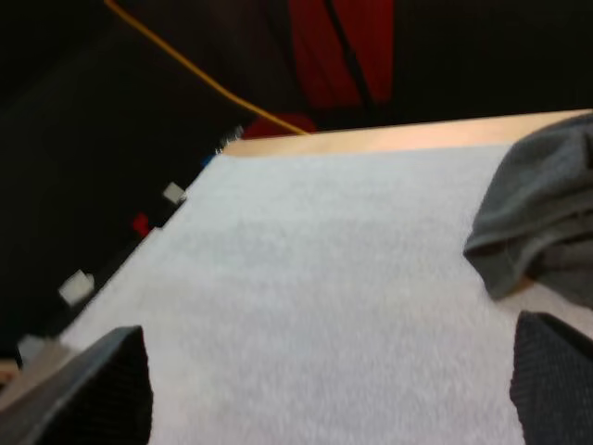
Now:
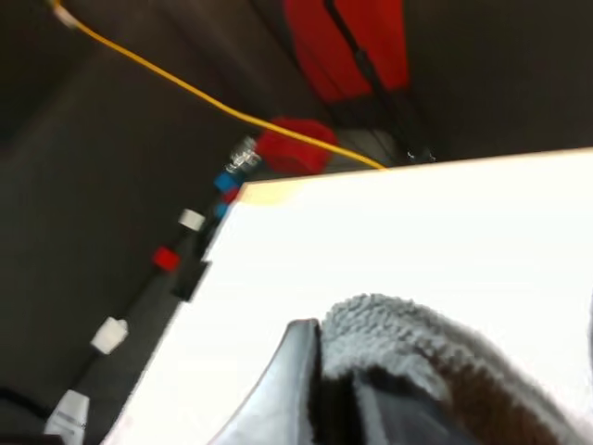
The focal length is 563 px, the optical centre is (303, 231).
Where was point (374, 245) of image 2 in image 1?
[333, 181]
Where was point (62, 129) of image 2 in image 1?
[68, 83]
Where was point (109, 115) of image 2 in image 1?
[114, 80]
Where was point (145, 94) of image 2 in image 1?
[149, 68]
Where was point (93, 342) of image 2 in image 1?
[60, 290]
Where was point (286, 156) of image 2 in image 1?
hidden
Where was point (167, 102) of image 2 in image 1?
[168, 80]
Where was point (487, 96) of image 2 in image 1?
[457, 111]
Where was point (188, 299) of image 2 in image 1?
[161, 226]
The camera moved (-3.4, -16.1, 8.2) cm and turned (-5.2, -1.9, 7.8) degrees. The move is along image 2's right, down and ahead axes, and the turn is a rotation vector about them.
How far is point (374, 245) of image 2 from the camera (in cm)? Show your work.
Match in image 1: (333, 181)
Lens distortion: small
Without the rotation = (333, 181) rotated by (5.2, 1.9, -7.8) degrees = (342, 124)
Disparity in y = 124 − 245 = -121 px
Pixels from centre = 124 − 231 = -107 px
Depth = (focal length × move down − pixels from centre × move ahead) / disparity = (563 × (-16.1) − (-107) × 8.2) / (-121) = (-9064.3 − (-877.4)) / (-121) = -8186.9 / (-121) = 67.7 cm
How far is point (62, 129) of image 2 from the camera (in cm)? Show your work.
Match in image 1: (68, 83)
Lens distortion: small
Without the rotation = (68, 83) rotated by (5.2, 1.9, -7.8) degrees = (62, 62)
Disparity in y = 62 − 129 = -67 px
Pixels from centre = 62 − 231 = -169 px
Depth = (focal length × move down − pixels from centre × move ahead) / disparity = (563 × (-16.1) − (-169) × 8.2) / (-67) = (-9064.3 − (-1385.8)) / (-67) = -7678.5 / (-67) = 114.6 cm
